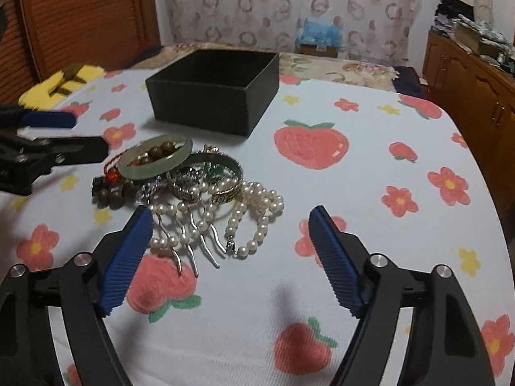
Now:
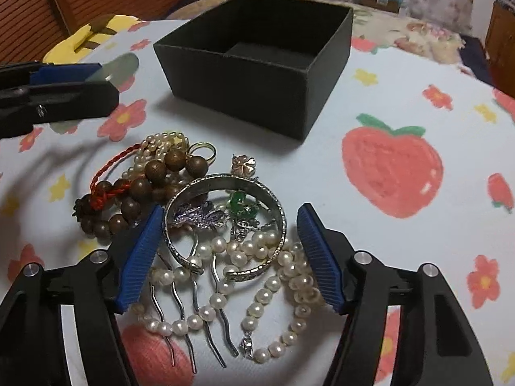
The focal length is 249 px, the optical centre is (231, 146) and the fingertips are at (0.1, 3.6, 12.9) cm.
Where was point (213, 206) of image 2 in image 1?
[195, 169]
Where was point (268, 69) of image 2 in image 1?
[221, 90]
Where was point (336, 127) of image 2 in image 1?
[269, 128]
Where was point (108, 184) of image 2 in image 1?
[116, 169]
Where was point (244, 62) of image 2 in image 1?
[206, 88]
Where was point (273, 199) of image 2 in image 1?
[232, 159]
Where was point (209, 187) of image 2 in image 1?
[191, 162]
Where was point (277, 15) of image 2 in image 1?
[226, 62]
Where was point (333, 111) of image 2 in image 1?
[268, 120]
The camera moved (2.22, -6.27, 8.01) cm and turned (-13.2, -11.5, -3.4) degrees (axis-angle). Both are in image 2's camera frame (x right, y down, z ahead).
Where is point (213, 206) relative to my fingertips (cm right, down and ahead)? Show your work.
In image 1: (195, 169)
Lens distortion: small
With the camera's turn undone = (195, 169) rotated by (13.2, 11.5, 3.4) degrees = (246, 111)
Disparity in y = 111 − 206 = -95 px
Pixels from centre = 111 − 146 = -35 px
Depth = (focal length × move down − pixels from centre × move ahead) / disparity = (249 × (-6.27) − (-35) × 8.01) / (-95) = (-1561.23 − (-280.35)) / (-95) = -1280.88 / (-95) = 13.5 cm
Right of the camera = (x − centre x) × depth / focal length = (213 − 231) × 13.5 / 249 = -1.0 cm
Down from the camera = (y − centre y) × depth / focal length = (206 − 146) × 13.5 / 249 = 3.3 cm
Offset = (right, down, depth) − fingertips = (-1.0, 3.3, 13.5) − (0.1, 3.6, 12.9) = (-1.1, -0.3, 0.6) cm
Between the fingers? maybe
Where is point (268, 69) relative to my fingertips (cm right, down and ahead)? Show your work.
In image 1: (221, 90)
Lens distortion: small
With the camera's turn undone = (221, 90) rotated by (13.2, 11.5, 3.4) degrees = (278, 25)
Disparity in y = 25 − 69 = -44 px
Pixels from centre = 25 − 146 = -121 px
Depth = (focal length × move down − pixels from centre × move ahead) / disparity = (249 × (-6.27) − (-121) × 8.01) / (-44) = (-1561.23 − (-969.21)) / (-44) = -592.02 / (-44) = 13.5 cm
Right of the camera ≈ 2.1 cm
Down from the camera ≈ -4.3 cm
Offset = (right, down, depth) − fingertips = (2.1, -4.3, 13.5) − (0.1, 3.6, 12.9) = (2.0, -7.9, 0.6) cm
Between the fingers? no
